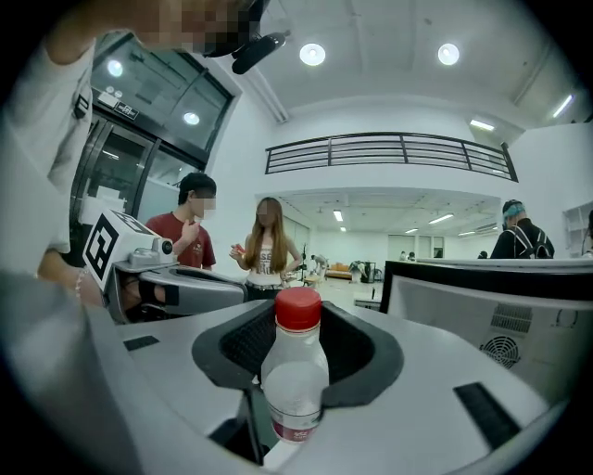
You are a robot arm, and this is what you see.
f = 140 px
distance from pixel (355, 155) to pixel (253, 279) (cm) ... 271
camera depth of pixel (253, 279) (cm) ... 103
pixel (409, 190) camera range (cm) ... 190
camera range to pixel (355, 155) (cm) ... 237
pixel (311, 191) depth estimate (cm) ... 261
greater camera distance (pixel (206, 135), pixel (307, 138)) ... pixel (307, 138)
